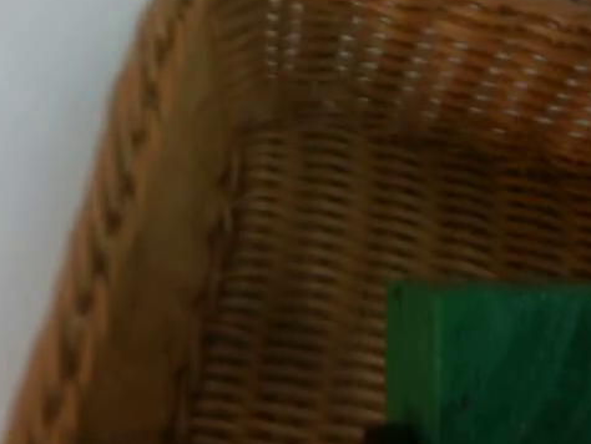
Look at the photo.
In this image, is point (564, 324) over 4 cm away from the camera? yes
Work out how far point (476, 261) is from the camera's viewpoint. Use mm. 249
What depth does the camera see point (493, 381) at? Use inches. 3.7
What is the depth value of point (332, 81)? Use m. 0.247
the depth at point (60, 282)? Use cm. 17.2
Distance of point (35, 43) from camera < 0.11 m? no
